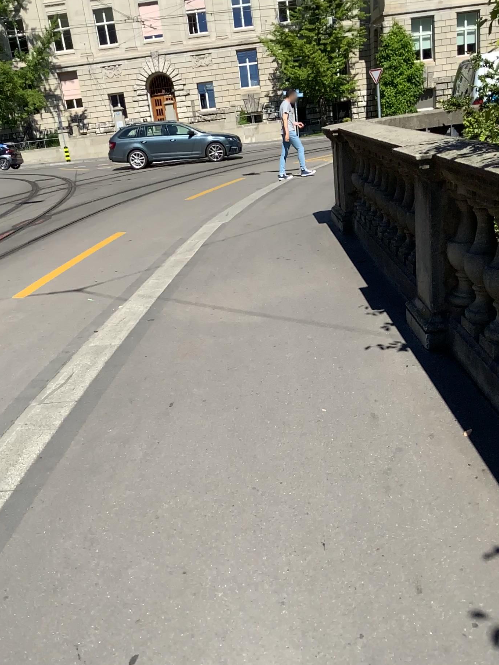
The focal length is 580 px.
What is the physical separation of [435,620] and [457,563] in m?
0.23

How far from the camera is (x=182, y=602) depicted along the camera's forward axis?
1.81 meters

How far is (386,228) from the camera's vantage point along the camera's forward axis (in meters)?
4.76

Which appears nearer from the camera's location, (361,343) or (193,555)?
(193,555)

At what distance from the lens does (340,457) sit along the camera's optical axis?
2.40 m

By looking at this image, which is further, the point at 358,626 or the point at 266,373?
the point at 266,373

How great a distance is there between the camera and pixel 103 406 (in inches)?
121

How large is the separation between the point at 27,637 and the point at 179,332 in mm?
2370

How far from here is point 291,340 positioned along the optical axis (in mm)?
3618

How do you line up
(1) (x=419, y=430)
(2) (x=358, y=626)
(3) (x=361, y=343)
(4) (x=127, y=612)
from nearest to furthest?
(2) (x=358, y=626)
(4) (x=127, y=612)
(1) (x=419, y=430)
(3) (x=361, y=343)

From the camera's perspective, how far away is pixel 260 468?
241 centimetres

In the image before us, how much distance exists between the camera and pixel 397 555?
6.09ft

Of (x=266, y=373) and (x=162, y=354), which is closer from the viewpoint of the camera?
(x=266, y=373)

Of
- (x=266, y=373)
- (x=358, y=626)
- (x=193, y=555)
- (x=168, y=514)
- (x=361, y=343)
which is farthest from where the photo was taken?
(x=361, y=343)

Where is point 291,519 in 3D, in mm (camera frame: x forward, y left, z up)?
(2086, -149, -673)

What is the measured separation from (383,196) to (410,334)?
1.75 meters

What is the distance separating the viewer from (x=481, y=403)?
2.61m

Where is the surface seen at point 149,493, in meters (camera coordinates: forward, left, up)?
(2.35, 0.40, -0.65)

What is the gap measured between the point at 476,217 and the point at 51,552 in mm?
2366

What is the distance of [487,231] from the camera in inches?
109

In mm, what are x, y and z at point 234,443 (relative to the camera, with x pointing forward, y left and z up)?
(2601, 70, -499)

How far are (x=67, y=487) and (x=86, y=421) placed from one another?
0.52 metres

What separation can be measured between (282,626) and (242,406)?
1.33 m
